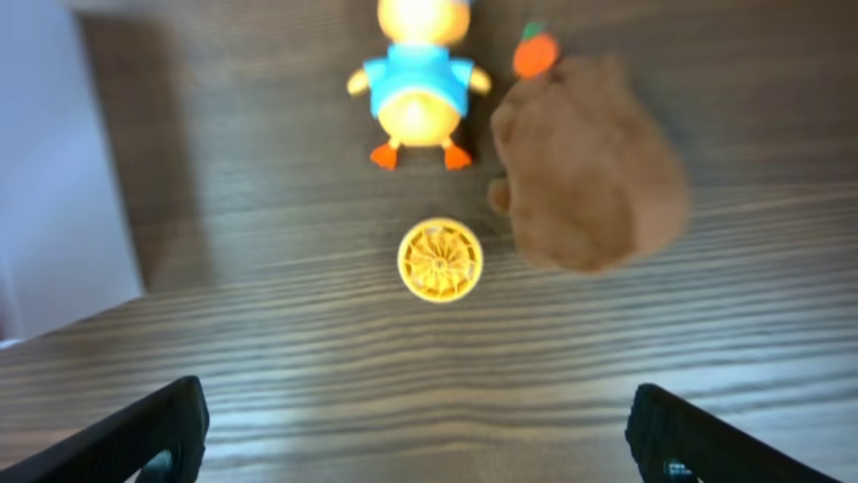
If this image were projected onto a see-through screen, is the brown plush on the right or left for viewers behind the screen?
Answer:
Left
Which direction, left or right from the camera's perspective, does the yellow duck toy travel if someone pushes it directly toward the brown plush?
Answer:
Right
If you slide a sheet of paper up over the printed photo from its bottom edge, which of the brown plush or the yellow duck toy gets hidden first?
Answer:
The brown plush
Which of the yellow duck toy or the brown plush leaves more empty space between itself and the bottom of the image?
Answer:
The yellow duck toy
